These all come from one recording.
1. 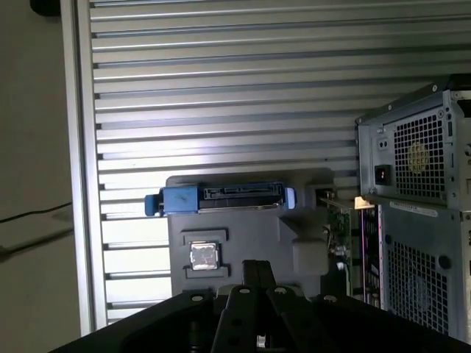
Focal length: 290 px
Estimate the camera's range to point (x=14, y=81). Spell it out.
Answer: One hundred sixteen centimetres
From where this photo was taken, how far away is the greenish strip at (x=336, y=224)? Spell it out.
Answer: Thirty-three centimetres
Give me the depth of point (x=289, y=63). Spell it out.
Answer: Thirty-eight centimetres
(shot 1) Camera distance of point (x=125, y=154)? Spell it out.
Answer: Thirty-eight centimetres
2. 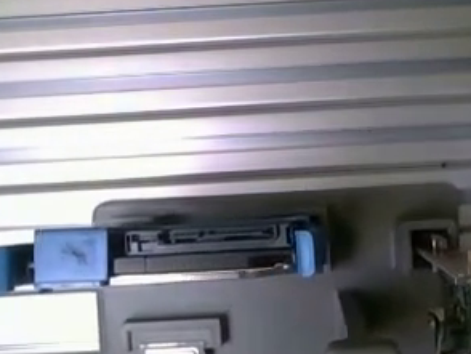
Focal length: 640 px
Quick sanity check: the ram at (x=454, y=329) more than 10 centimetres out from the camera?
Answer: Yes
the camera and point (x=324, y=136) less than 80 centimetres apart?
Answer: Yes
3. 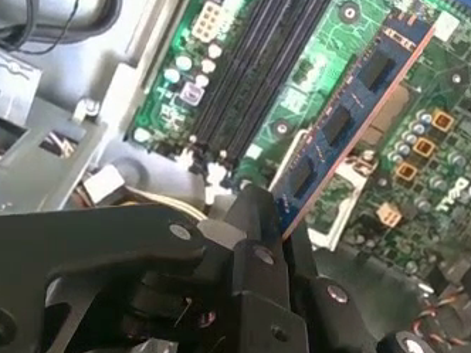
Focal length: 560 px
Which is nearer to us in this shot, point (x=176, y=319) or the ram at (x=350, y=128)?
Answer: Point (x=176, y=319)
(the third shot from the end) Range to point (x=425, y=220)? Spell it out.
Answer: Twenty-five centimetres
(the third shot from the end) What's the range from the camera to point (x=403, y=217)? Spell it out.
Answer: Twenty-eight centimetres
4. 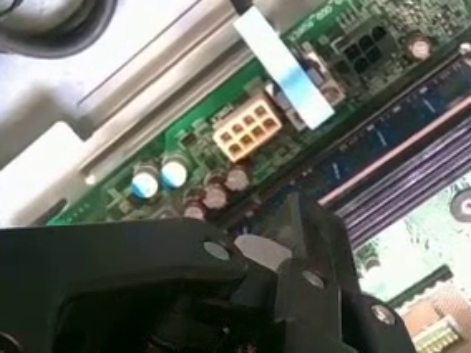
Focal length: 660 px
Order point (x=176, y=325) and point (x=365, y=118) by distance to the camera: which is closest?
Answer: Point (x=176, y=325)
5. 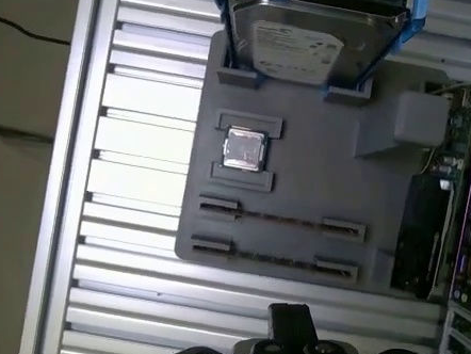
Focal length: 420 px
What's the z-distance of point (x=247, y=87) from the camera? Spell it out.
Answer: Thirty-seven centimetres
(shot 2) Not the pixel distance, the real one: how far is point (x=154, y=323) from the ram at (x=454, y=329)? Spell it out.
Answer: Seventeen centimetres
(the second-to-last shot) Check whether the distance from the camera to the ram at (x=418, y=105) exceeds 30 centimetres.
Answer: No
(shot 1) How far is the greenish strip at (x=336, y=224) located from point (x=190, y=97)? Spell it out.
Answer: Twenty-four centimetres
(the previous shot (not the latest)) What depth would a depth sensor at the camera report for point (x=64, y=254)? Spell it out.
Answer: Nine centimetres
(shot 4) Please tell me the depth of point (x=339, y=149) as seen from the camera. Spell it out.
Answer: Nineteen centimetres
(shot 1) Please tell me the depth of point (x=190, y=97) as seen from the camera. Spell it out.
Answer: Thirty-eight centimetres
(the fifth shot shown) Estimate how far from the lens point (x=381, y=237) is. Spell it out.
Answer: Thirty-seven centimetres
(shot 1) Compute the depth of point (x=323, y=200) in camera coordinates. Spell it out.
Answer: Thirty-three centimetres
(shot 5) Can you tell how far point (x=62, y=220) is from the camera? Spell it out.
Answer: Thirty-nine centimetres
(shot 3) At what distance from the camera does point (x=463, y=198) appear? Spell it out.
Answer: Thirty-six centimetres
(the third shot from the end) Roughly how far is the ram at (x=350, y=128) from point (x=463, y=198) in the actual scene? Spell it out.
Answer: Twenty-six centimetres
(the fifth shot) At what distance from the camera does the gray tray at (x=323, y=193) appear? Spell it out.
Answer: Thirty-seven centimetres
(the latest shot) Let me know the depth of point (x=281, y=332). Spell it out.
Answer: Thirteen centimetres
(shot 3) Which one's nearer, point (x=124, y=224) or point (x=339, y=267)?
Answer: Point (x=124, y=224)
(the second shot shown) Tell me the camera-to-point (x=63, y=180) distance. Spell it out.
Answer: Forty centimetres
